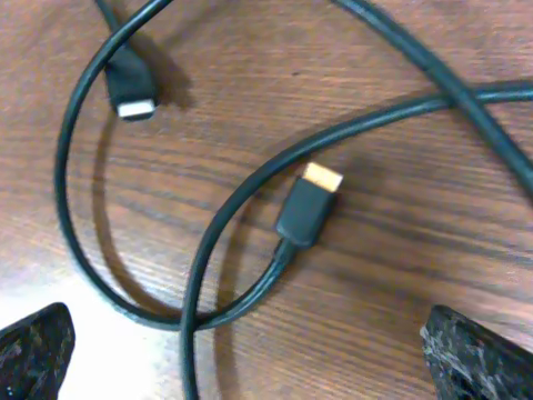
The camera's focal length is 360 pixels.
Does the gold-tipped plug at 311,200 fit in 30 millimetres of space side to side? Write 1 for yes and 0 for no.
1
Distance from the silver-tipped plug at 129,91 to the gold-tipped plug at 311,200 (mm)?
92
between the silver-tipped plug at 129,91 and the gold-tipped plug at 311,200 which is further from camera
silver-tipped plug
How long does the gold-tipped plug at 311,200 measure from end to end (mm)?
28
